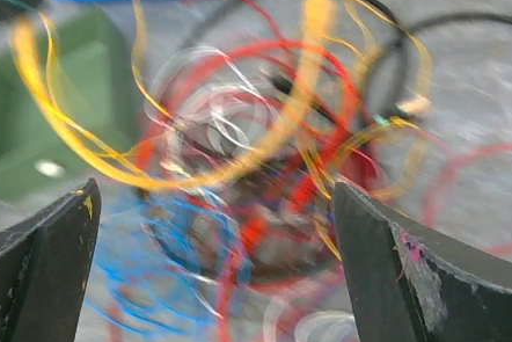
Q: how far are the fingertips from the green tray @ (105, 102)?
348 mm away.

